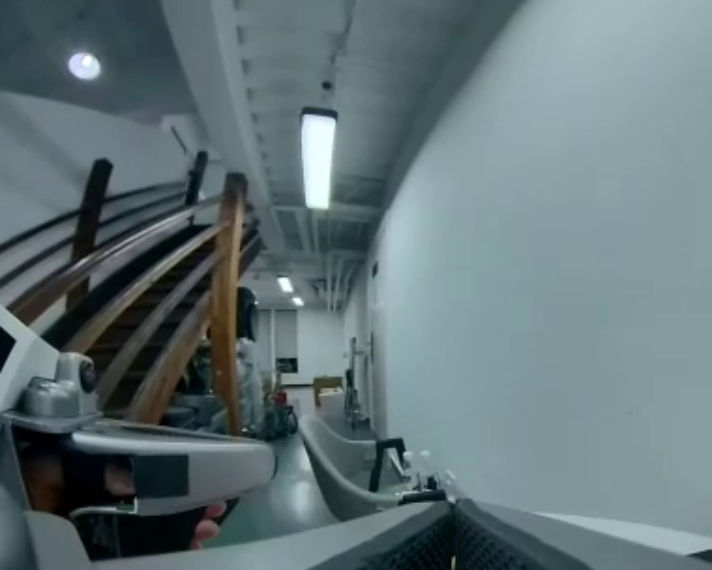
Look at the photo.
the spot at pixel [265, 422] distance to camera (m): 3.20
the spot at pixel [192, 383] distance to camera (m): 2.52
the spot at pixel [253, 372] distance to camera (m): 3.03
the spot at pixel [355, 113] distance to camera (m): 2.12
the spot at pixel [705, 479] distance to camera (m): 0.13
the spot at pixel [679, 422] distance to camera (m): 0.20
